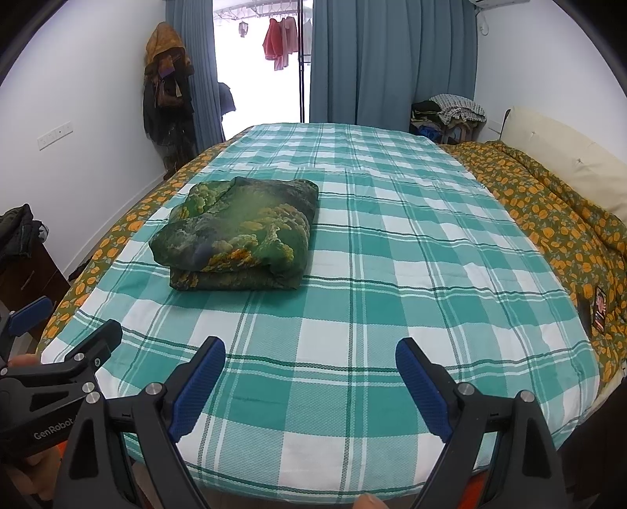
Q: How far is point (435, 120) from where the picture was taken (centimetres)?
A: 182.5 cm
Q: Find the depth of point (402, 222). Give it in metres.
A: 0.595 m
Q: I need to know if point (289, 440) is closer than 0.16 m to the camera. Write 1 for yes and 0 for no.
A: 0
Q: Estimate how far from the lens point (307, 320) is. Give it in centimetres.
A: 37.9 cm
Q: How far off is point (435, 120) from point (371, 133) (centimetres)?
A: 114.4 cm
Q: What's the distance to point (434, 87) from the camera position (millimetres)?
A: 1734 mm
